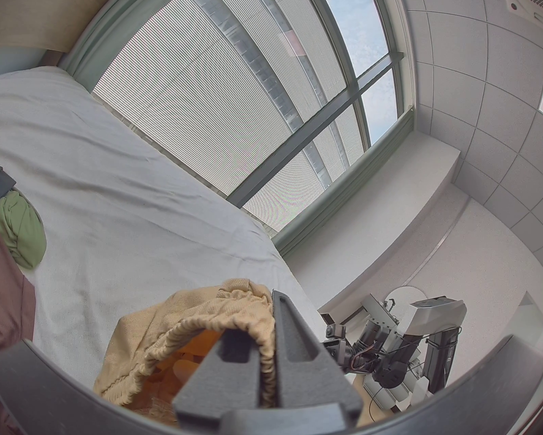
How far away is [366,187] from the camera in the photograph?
2116 millimetres

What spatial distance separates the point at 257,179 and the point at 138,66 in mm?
1214

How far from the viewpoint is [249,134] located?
129.7cm

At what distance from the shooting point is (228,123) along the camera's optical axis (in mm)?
1158

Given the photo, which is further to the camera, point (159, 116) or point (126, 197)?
point (159, 116)

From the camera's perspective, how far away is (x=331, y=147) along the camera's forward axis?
1665mm

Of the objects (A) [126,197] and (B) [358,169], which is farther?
(B) [358,169]

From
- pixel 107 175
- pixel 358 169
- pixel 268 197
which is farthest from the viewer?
pixel 358 169

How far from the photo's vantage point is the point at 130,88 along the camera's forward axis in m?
0.677

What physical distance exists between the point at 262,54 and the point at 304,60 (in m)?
0.379

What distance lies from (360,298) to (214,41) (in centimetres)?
312.7

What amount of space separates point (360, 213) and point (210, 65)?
82.99 inches

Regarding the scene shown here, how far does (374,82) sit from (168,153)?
2.051m

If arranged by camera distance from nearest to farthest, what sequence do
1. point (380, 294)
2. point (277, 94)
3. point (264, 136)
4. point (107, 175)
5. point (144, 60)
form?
point (107, 175)
point (144, 60)
point (277, 94)
point (264, 136)
point (380, 294)

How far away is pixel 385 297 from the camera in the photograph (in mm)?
2099

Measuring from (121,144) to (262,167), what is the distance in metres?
1.127

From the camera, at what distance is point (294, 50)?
3.219ft

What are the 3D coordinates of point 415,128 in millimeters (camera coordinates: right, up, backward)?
(2165, 1262, -1981)

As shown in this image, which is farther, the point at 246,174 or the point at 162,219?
the point at 246,174

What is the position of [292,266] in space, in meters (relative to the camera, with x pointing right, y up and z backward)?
(0.264, -0.607, -2.153)

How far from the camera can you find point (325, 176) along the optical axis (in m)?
1.870

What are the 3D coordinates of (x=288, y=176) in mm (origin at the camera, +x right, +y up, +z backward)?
(160, 390, -1624)

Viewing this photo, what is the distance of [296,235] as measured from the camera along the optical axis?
2.045m
